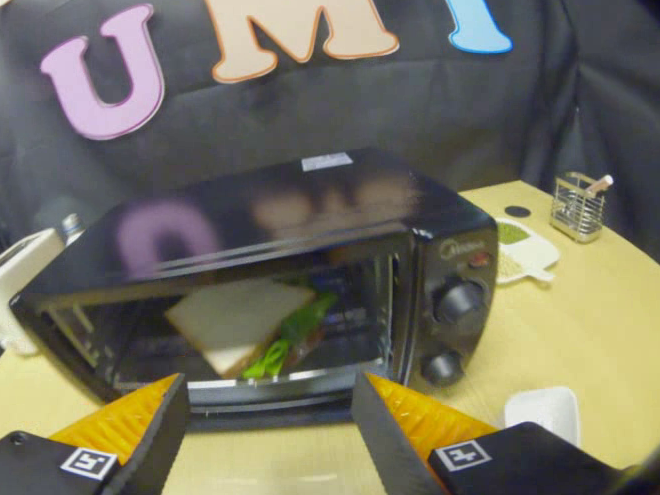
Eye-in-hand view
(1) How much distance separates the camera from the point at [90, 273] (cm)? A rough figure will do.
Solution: 17 cm
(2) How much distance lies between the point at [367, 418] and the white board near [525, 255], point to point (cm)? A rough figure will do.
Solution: 44 cm
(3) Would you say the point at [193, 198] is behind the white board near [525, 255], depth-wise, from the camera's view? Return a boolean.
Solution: false
